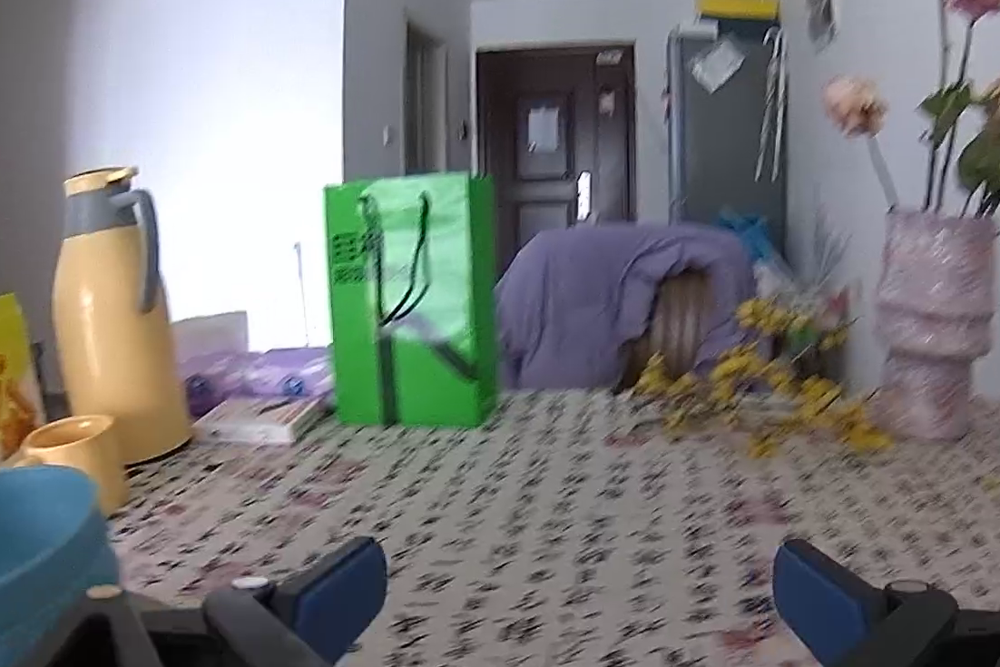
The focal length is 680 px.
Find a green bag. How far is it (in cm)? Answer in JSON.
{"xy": [410, 247], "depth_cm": 68.7}
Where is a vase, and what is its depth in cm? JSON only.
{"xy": [935, 292], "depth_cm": 60.8}
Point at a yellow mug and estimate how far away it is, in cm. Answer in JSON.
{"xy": [83, 444], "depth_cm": 46.6}
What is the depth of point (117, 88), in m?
2.691
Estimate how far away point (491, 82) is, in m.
4.738
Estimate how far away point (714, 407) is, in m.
0.717
